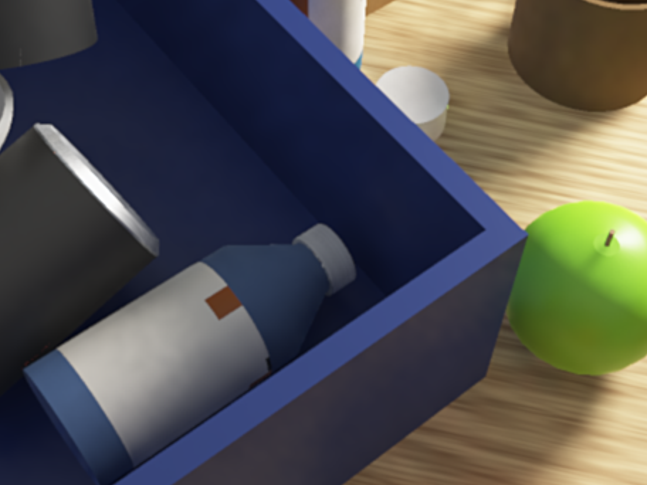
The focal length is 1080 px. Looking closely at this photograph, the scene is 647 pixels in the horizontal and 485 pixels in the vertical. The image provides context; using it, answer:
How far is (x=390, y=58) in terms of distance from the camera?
0.596 m

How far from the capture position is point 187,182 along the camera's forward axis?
0.546m

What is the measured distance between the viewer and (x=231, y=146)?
0.558 m

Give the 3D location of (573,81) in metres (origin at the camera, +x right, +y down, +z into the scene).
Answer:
(0.132, -0.085, 0.560)

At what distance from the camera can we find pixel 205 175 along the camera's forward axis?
549 mm

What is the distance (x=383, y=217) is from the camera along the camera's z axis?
0.464 meters

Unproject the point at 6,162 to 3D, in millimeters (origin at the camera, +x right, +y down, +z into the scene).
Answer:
(-125, -32, 437)

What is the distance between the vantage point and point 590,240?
448 millimetres

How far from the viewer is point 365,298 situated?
0.511 m

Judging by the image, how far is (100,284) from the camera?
0.442m

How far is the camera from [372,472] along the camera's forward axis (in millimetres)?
468
